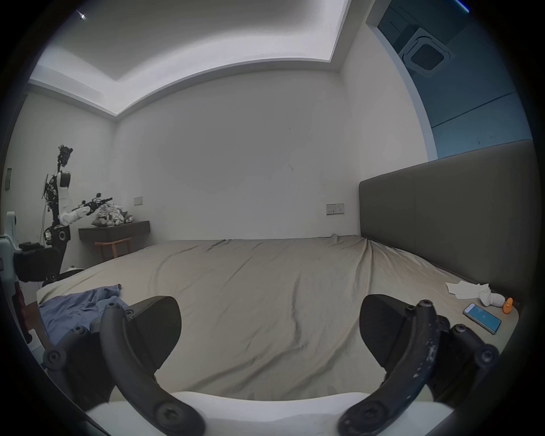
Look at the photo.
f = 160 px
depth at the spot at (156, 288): 0.5 m
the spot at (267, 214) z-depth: 1.4 m
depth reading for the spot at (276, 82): 1.3 m
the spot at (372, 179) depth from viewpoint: 1.1 m
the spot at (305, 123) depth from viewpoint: 1.4 m
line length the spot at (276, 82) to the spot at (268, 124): 0.6 m
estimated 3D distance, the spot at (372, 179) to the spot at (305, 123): 0.8 m
